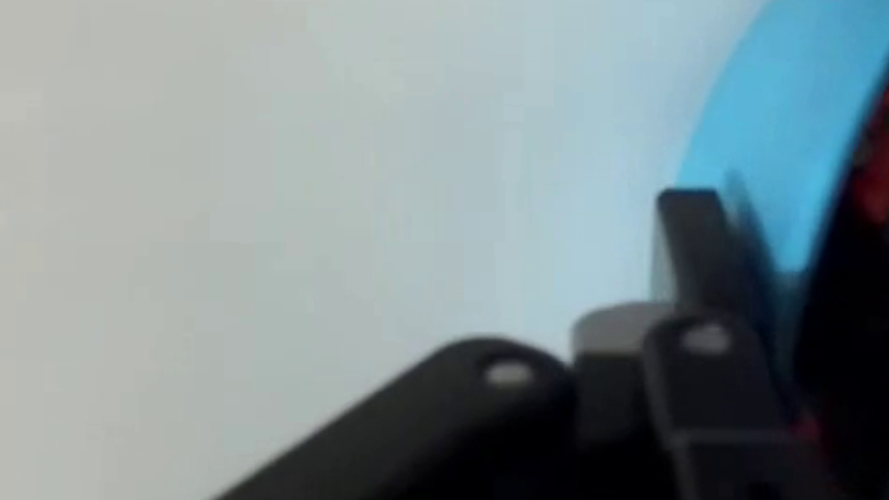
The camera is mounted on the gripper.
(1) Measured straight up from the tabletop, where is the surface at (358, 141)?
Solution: Its height is 0.0 centimeters.
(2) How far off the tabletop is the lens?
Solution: It's 17.6 centimeters up.
